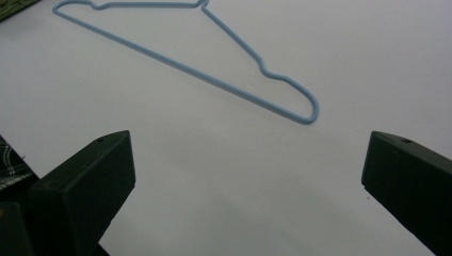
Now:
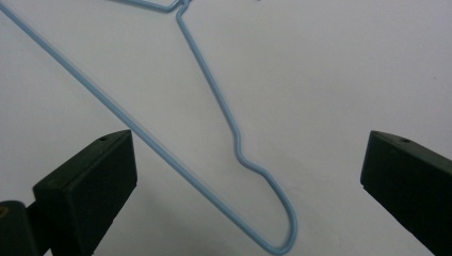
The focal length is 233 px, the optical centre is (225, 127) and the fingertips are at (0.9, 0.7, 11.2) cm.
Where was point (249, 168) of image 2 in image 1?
[273, 77]
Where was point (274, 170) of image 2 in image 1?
[292, 76]
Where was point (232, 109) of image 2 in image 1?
[253, 48]
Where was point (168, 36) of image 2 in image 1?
[198, 19]
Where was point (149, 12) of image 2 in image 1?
[181, 9]
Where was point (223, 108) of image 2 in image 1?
[246, 48]
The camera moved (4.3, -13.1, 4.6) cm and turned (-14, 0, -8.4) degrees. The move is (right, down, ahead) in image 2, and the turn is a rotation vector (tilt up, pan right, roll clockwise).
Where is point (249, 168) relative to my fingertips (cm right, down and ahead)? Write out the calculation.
Match in image 1: (273, 77)
Lens distortion: small
Corrected for the turn = (273, 77) rotated by (14, 0, 8.4) degrees = (289, 22)
Shift in y = 22 - 168 = -146 px
Pixels from centre = 22 - 127 = -105 px
Depth = (focal length * move down - pixels from centre * move ahead) / shift = (233 * (-13.1) - (-105) * 4.6) / (-146) = (-3052.3 - (-483)) / (-146) = -2569.3 / (-146) = 17.6 cm
Right of the camera = (x - centre x) * depth / focal length = (249 - 225) * 17.6 / 233 = 1.8 cm
Down from the camera = (y - centre y) * depth / focal length = (168 - 127) * 17.6 / 233 = 3.1 cm
Offset = (right, down, depth) - fingertips = (1.8, 3.1, 17.6) - (0.9, 0.7, 11.2) = (0.9, 2.4, 6.4) cm
Between the fingers? no
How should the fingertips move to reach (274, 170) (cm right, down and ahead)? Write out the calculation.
Match in image 1: (292, 76)
Lens distortion: small
Corrected for the turn = (292, 76) rotated by (14, 0, 8.4) degrees = (309, 24)
Shift in y = 24 - 170 = -146 px
Pixels from centre = 24 - 127 = -103 px
Depth = (focal length * move down - pixels from centre * move ahead) / shift = (233 * (-13.1) - (-103) * 4.6) / (-146) = (-3052.3 - (-473.8)) / (-146) = -2578.5 / (-146) = 17.7 cm
Right of the camera = (x - centre x) * depth / focal length = (274 - 225) * 17.7 / 233 = 3.7 cm
Down from the camera = (y - centre y) * depth / focal length = (170 - 127) * 17.7 / 233 = 3.3 cm
Offset = (right, down, depth) - fingertips = (3.7, 3.3, 17.7) - (0.9, 0.7, 11.2) = (2.8, 2.6, 6.5) cm
Between the fingers? no
